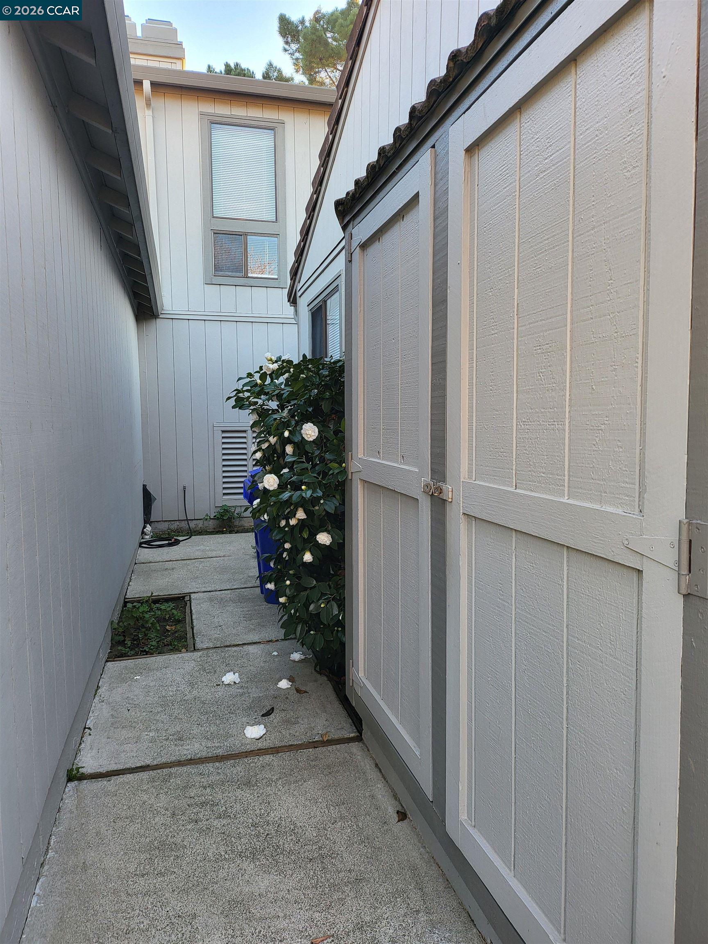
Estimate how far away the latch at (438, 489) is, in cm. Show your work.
Edge pixels: (421, 484), (452, 494)
Real size ≈ 9.4 cm
Size in pixels = √((452 - 421)² + (494 - 484)²) = 33 px
Focal length ≈ 650 px
Distance = focal length × real size / size in pixels = 650 × 9.4 / 33 = 185.2 cm
